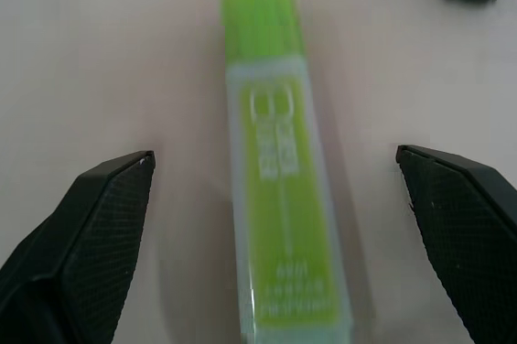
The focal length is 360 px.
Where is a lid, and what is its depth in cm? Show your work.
Position in the image: (259, 9)
Edges: (224, 24), (297, 15)
Span in the image = √((297 - 224)² + (24 - 15)²) = 74 px
Real span ≈ 2.3 cm
Distance from the camera = focal length × real span / span in the image = 360 × 2.3 / 74 = 11.2 cm
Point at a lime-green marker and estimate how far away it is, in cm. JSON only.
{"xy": [292, 283], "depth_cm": 8.0}
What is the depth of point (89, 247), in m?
0.062
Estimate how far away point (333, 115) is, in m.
0.113
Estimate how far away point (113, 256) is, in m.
0.071
